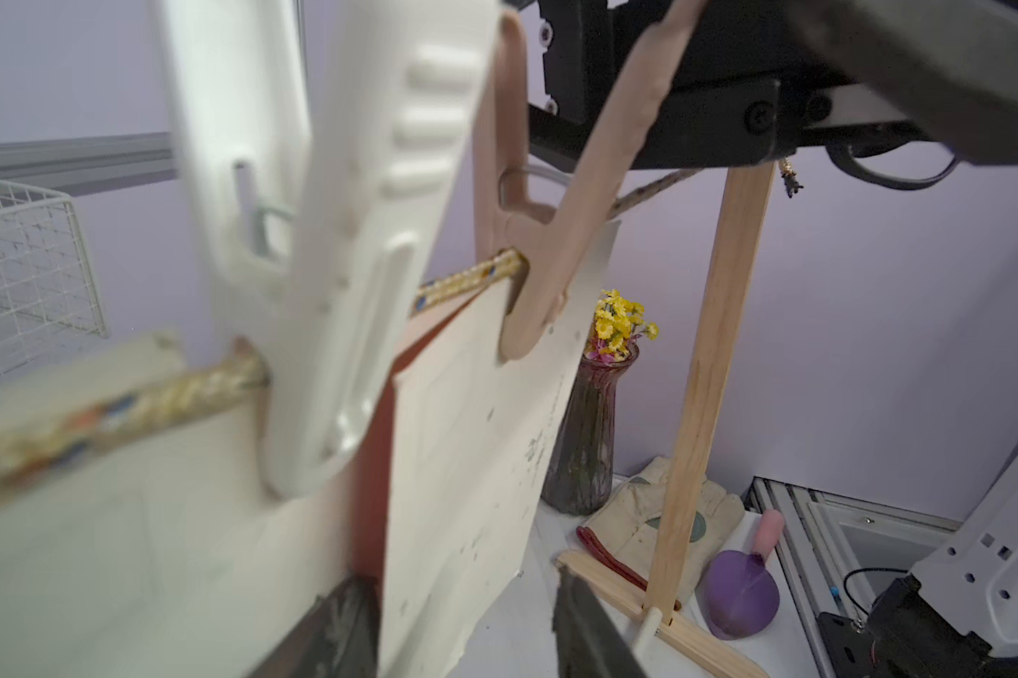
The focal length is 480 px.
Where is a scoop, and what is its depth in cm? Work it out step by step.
Position in the image: (740, 600)
Opposite edges: (705, 572), (771, 576)
Apparent size = √((771 - 705)² + (576 - 572)²) = 66 px
Real size ≈ 7.4 cm
Depth = focal length × real size / apparent size = 480 × 7.4 / 66 = 53.8 cm
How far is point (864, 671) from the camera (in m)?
0.471
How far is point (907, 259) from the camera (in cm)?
57.4
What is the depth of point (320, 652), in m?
0.071
